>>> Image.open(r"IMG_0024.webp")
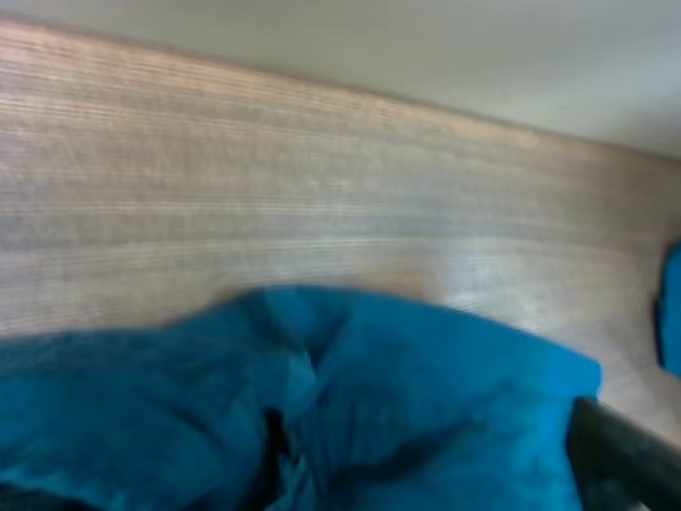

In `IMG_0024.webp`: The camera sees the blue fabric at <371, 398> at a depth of 9.7 inches.
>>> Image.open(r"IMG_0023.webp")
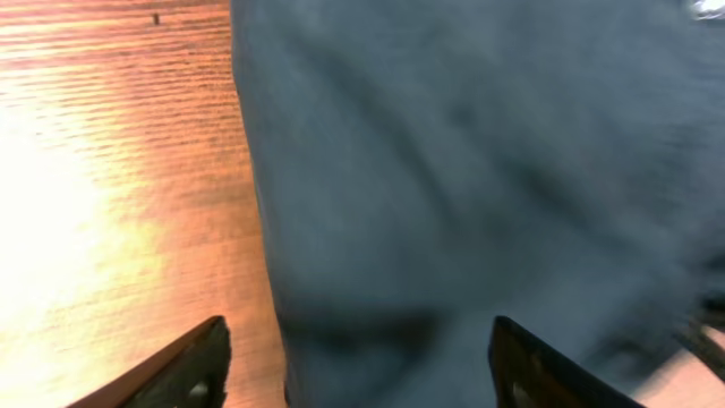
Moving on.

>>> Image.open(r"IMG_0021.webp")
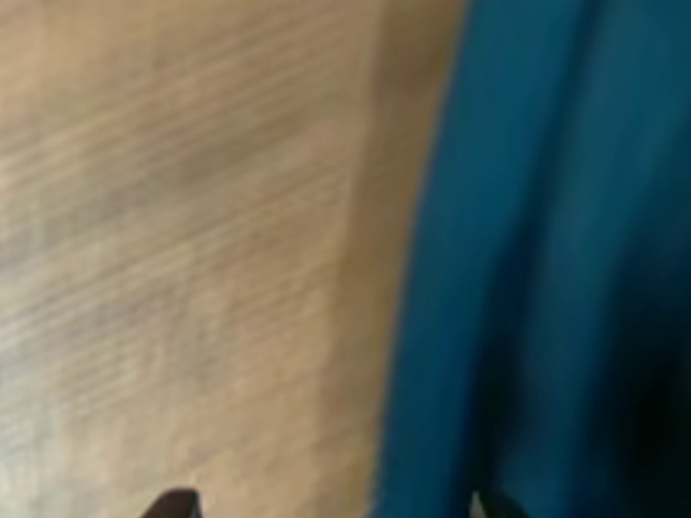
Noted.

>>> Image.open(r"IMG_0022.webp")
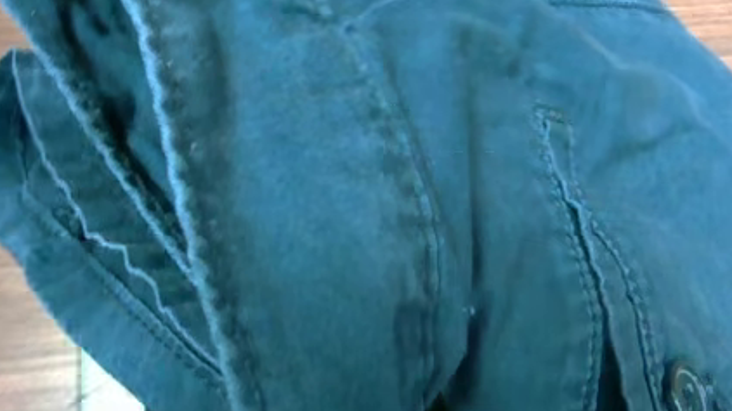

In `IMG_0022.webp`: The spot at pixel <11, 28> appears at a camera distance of 12.0 inches.
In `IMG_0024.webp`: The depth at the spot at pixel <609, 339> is 16.5 inches.
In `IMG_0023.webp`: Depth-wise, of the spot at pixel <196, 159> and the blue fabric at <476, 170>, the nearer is the spot at pixel <196, 159>.
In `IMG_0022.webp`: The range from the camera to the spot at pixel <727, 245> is 6.7 inches.
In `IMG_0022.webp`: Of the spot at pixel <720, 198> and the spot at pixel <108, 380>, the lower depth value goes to the spot at pixel <720, 198>.
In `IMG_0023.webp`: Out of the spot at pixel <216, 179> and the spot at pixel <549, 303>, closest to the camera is the spot at pixel <216, 179>.
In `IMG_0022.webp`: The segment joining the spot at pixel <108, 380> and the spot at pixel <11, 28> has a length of 7.6 inches.
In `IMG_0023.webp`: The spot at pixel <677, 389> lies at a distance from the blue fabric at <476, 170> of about 7.5 inches.
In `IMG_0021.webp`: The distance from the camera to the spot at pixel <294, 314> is 5.6 inches.
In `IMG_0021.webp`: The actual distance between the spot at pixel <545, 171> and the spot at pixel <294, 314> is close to 1.5 inches.
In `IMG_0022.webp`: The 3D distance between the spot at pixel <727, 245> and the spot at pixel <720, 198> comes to 0.7 inches.
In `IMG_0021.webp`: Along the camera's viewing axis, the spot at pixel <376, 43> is 5.5 inches out.
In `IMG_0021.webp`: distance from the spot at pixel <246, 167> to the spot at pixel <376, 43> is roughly 0.9 inches
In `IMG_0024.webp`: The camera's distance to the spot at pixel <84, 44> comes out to 8.1 inches.
